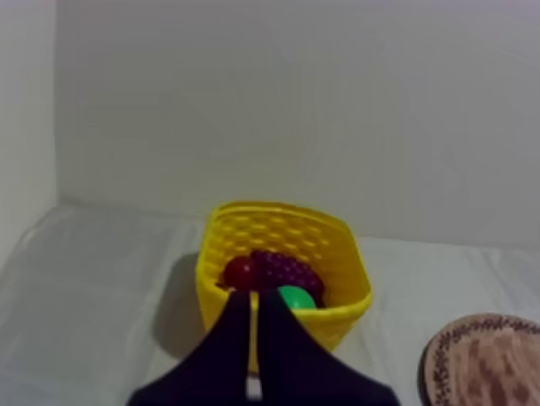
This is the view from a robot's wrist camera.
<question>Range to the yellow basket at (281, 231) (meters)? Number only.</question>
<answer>0.618</answer>
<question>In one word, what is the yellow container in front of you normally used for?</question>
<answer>Storage</answer>
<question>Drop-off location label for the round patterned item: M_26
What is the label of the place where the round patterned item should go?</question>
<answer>It's M_26.</answer>
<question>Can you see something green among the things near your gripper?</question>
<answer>Yes, there is a rounded green object in view.</answer>
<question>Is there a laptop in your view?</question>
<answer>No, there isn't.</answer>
